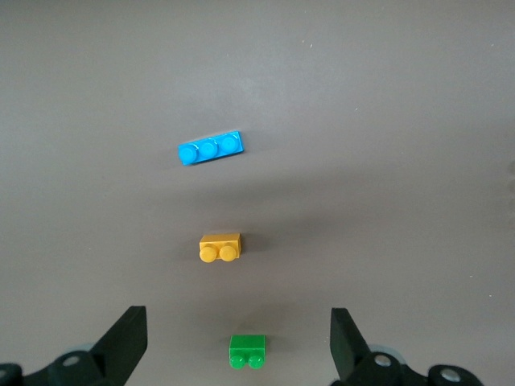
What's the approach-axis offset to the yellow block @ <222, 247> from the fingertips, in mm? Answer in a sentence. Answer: Ignoring sideways offset, the yellow block @ <222, 247> is ahead of the fingertips along the approach axis by 329 mm.
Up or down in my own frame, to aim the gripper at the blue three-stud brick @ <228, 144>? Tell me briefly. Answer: The gripper should go up.
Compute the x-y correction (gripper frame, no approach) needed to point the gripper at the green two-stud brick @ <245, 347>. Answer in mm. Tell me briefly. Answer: Shift 15 mm to the left and 239 mm down.
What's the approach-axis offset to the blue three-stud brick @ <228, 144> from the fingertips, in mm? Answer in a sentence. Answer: Ignoring sideways offset, the blue three-stud brick @ <228, 144> is ahead of the fingertips along the approach axis by 303 mm.
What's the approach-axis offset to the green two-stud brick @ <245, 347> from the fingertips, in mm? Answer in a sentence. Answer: Ignoring sideways offset, the green two-stud brick @ <245, 347> is ahead of the fingertips along the approach axis by 366 mm.
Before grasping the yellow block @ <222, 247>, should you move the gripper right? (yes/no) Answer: no
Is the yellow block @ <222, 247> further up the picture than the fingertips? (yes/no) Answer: Yes.
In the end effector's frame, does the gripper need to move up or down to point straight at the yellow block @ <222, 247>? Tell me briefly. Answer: Move down.
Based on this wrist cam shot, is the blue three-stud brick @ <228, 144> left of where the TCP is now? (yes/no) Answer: yes
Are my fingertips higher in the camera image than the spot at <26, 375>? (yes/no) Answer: Yes.
